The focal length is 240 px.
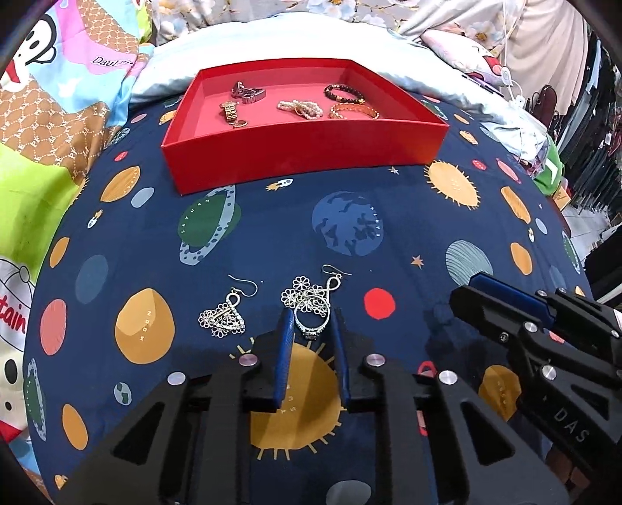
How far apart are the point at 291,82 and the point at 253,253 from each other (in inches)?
12.16

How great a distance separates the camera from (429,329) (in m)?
0.13

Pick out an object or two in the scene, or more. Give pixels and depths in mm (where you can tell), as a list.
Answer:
- flower-shaped drop earring (309, 297): 135 mm
- red tray (303, 155): 171 mm
- silver ring (311, 325)

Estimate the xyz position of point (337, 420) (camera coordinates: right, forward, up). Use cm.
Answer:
(1.3, 10.0, -8.6)

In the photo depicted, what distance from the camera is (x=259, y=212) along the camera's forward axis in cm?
16.4

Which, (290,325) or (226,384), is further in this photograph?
(290,325)

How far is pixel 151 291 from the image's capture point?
0.13 meters

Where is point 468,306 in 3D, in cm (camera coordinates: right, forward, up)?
(8.0, 10.0, -2.7)

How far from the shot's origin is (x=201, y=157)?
0.14m

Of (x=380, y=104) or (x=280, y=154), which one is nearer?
(x=280, y=154)

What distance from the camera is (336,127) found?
156 mm

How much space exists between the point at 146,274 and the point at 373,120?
195 millimetres

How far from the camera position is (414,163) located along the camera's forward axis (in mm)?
208

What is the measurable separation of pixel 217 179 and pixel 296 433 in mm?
175

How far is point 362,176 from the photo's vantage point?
19.1 cm

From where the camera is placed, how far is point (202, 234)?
0.498 ft

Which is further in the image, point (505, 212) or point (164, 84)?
point (164, 84)

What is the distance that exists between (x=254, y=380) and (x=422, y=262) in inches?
5.24
